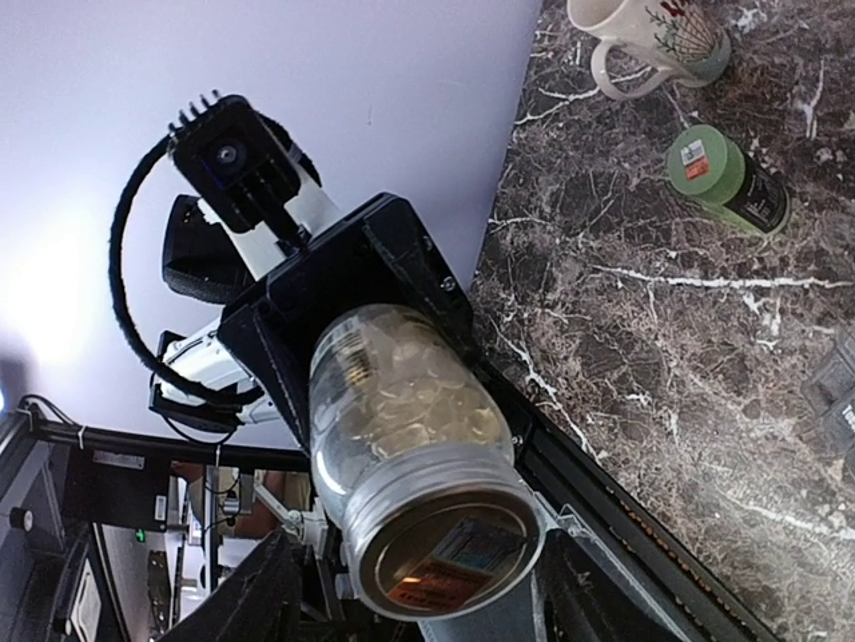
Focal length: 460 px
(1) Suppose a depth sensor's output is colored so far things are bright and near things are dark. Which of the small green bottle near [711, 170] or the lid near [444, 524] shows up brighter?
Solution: The small green bottle
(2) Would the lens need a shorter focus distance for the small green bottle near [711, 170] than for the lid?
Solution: No
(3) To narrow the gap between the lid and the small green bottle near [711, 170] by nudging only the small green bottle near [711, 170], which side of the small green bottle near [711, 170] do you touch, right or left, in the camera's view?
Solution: Right
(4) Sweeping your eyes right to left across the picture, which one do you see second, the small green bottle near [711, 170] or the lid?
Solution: The lid
